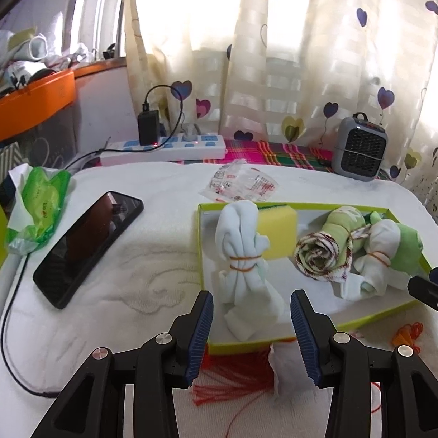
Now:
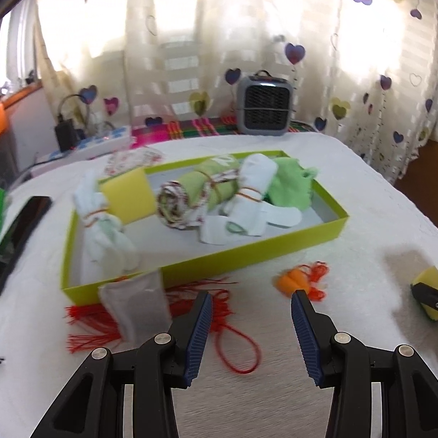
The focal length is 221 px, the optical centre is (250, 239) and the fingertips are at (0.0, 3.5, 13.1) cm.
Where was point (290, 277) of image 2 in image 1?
[402, 335]
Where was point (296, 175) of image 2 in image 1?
[413, 245]
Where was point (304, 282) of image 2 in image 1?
[411, 340]
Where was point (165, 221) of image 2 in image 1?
[301, 268]
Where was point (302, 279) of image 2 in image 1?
[408, 336]
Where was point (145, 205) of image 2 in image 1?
[284, 248]
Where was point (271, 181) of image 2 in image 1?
[397, 248]
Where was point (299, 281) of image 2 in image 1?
[408, 339]
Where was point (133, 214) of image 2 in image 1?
[270, 254]
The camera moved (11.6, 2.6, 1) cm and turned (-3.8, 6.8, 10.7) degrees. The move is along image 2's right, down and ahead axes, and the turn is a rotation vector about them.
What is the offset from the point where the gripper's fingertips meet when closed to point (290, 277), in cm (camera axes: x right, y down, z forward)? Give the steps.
In image 1: (402, 335)
Lens distortion: too large to triangulate
Estimated depth: about 18.7 cm
Right of the camera: about 3.5 cm
Down from the camera: about 3.4 cm
Offset = (right, down, depth) - fingertips = (3.5, 3.4, 18.7) - (0.0, 3.5, 13.1) = (3.5, -0.1, 5.6) cm
Between the fingers? no
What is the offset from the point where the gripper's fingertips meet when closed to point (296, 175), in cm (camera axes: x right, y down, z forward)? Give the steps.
In image 1: (413, 245)
Lens distortion: too large to triangulate
Estimated depth: about 21.9 cm
Right of the camera: about 4.8 cm
Down from the camera: about -6.6 cm
Offset = (right, down, depth) - fingertips = (4.8, -6.6, 21.9) - (0.0, 3.5, 13.1) = (4.8, -10.1, 8.8) cm
Between the fingers? no
